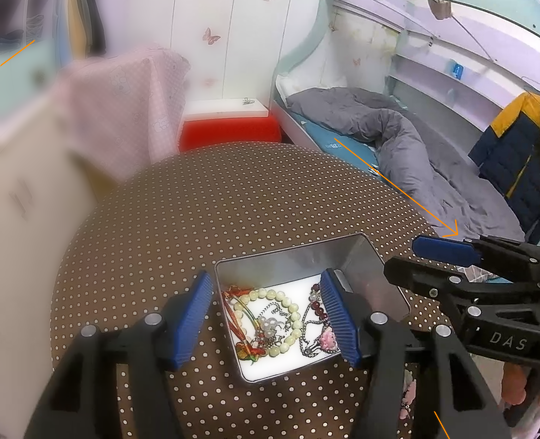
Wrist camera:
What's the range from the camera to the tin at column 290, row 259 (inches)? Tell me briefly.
Depth: 7.8 inches.

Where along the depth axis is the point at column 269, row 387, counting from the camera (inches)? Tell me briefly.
Somewhere near 6.3 inches.

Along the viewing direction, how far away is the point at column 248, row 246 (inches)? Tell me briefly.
About 10.4 inches.

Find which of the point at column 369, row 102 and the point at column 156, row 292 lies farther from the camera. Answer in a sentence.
It would be the point at column 369, row 102.

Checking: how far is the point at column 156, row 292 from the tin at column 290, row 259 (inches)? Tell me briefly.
Approximately 5.4 inches.

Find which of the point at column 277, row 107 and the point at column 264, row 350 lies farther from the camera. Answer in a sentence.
I think the point at column 277, row 107.

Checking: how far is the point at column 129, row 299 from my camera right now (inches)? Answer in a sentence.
It's about 7.6 inches away.

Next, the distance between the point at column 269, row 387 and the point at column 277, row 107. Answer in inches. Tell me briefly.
64.7 inches

